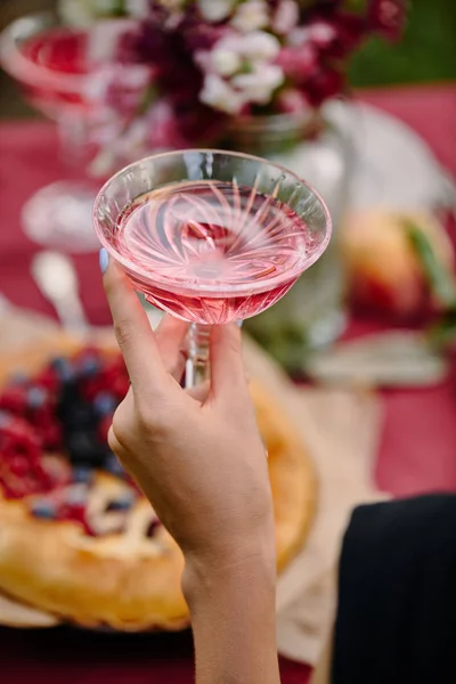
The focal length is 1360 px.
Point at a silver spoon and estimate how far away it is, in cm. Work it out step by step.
Location: (60, 288)
Edge pixels: (42, 252), (81, 332)
Size in pixels = sqrt((81 - 42)^2 + (332 - 252)^2) = 89 px
True size ≈ 6.3 cm
Depth = focal length * true size / size in pixels = 1360 * 6.3 / 89 = 96.3 cm
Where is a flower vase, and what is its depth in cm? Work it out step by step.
Location: (324, 277)
Edge pixels: (299, 117), (303, 366)
Size in pixels = sqrt((303 - 299)^2 + (366 - 117)^2) = 249 px
True size ≈ 16.4 cm
Depth = focal length * true size / size in pixels = 1360 * 16.4 / 249 = 89.6 cm
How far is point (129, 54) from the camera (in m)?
0.821
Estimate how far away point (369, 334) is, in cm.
95.5
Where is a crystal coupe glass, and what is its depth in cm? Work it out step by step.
Location: (210, 236)
Edge pixels: (94, 222), (326, 245)
Size in pixels = sqrt((326 - 94)^2 + (245 - 222)^2) = 233 px
True size ≈ 11.0 cm
Depth = focal length * true size / size in pixels = 1360 * 11.0 / 233 = 64.2 cm
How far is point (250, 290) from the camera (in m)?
0.574
